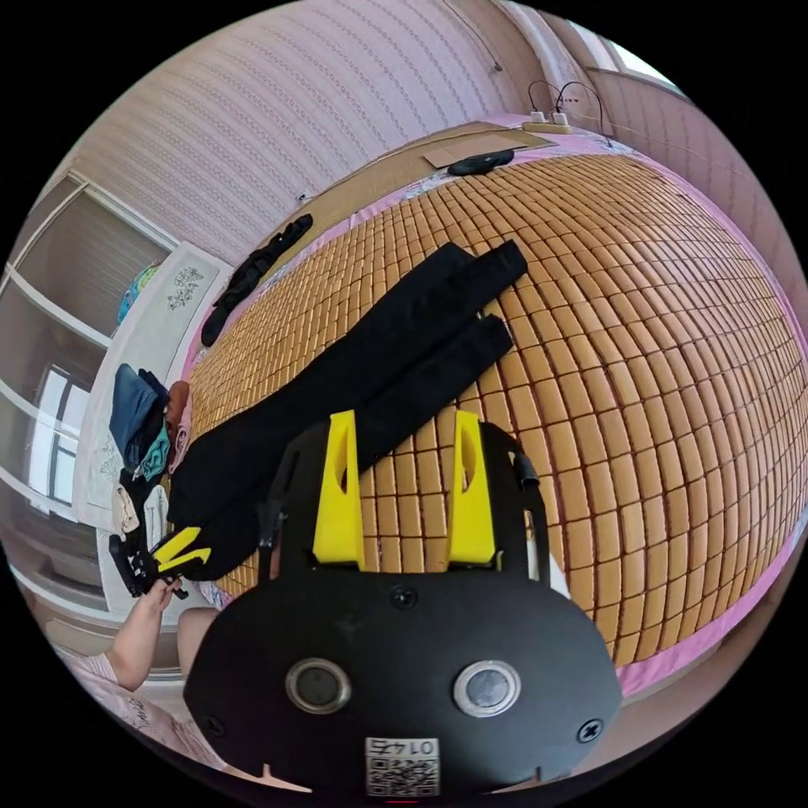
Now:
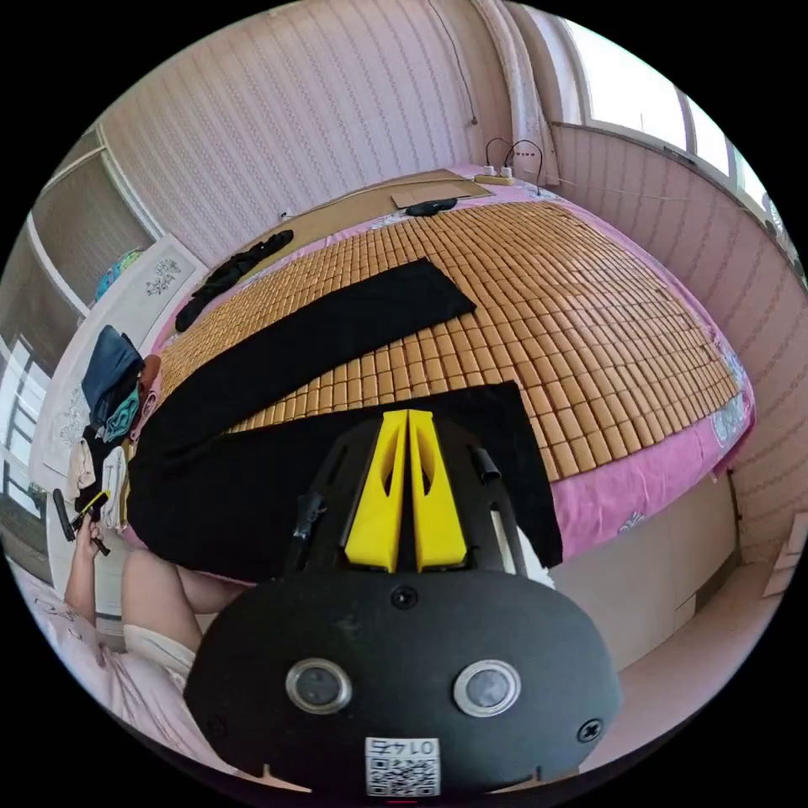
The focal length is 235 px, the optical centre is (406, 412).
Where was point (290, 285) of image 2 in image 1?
[309, 292]
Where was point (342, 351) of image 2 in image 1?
[385, 432]
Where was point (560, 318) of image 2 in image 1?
[722, 386]
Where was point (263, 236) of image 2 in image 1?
[282, 226]
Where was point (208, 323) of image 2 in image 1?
[229, 342]
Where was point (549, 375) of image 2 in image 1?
[701, 509]
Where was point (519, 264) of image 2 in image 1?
[647, 259]
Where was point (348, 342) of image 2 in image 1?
[392, 414]
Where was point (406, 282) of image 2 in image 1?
[477, 289]
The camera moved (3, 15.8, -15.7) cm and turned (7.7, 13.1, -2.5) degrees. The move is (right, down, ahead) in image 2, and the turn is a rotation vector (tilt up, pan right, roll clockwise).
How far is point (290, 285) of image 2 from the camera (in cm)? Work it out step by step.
In image 1: (309, 292)
Lens distortion: too large to triangulate
Depth ~ 61.6 cm
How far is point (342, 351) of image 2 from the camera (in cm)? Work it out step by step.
In image 1: (385, 432)
Lens distortion: small
Corrected for the turn = (385, 432) rotated by (-7.7, -13.1, 2.5) degrees = (326, 464)
Shift in y = 464 - 351 = 113 px
Pixels from centre = 464 - 412 = 52 px
Depth = (focal length * move down - pixels from centre * move ahead) / shift = (235 * 15.8 - 52 * (-15.7)) / 113 = (3713 - (-816.4)) / 113 = 4529.4 / 113 = 40.1 cm
